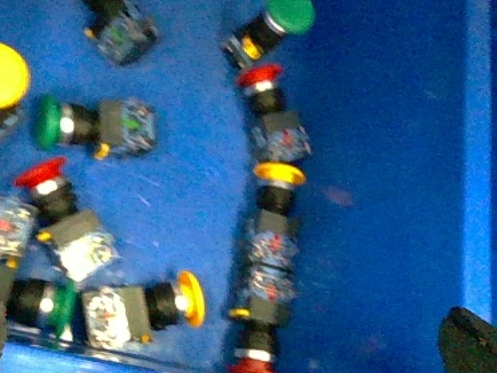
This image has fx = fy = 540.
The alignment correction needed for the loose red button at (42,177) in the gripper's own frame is 82mm to the left and 72mm down.
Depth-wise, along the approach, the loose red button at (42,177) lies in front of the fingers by 195mm.
